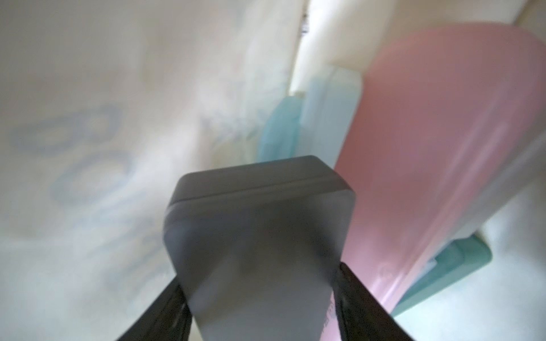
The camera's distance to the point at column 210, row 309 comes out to 7 centimeters.
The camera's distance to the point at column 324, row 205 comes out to 6 centimeters.
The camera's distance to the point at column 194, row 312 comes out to 7 centimeters.
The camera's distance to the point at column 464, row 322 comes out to 15 centimeters.
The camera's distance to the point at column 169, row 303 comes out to 6 centimeters.
